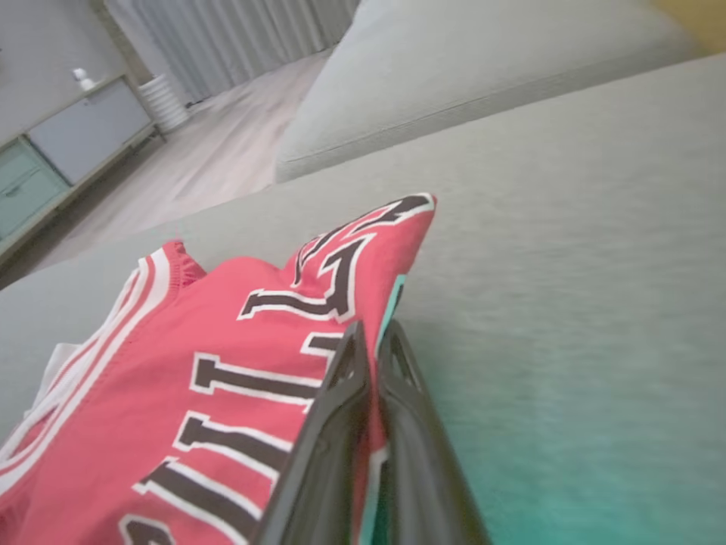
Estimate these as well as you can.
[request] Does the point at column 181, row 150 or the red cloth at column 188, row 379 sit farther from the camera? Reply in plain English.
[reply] The more distant is the point at column 181, row 150.
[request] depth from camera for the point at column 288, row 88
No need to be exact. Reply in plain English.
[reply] Depth: 259 cm.
